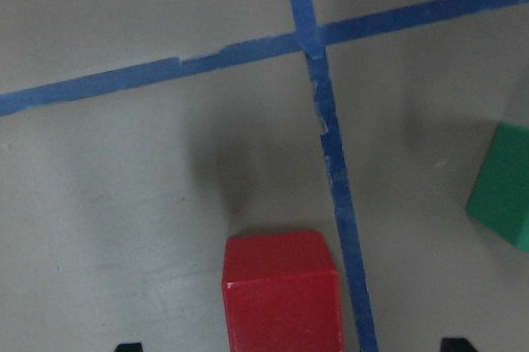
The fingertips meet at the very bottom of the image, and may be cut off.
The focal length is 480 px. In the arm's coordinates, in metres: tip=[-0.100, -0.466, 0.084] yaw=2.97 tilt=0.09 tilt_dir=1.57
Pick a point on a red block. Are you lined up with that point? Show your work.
Red block: pixel (281, 295)
Spot straight below the gripper: (279, 295)
Error right in the picture ≈ 0.001 m
Error up in the picture ≈ 0.000 m
Picture right, in the arm's axes = (cos(yaw), sin(yaw)) = (cos(2.97), sin(2.97)) = (-0.985, 0.171)
Picture up, in the arm's axes = (-sin(yaw), cos(yaw)) = (-0.171, -0.985)
Move = error right × picture right + error up × picture up = 0.001 × (-0.985, 0.171) + 0.000 × (-0.171, -0.985) = (-0.001, 0.000) m
Target = tip + move = (-0.100, -0.466) + (-0.001, 0.000) = (-0.101, -0.466) m
Length of the move = √((-0.001)² + 0.000²) = 0.001 m
Lined up (within 0.02 m)? 0.001 < 0.02, so yes
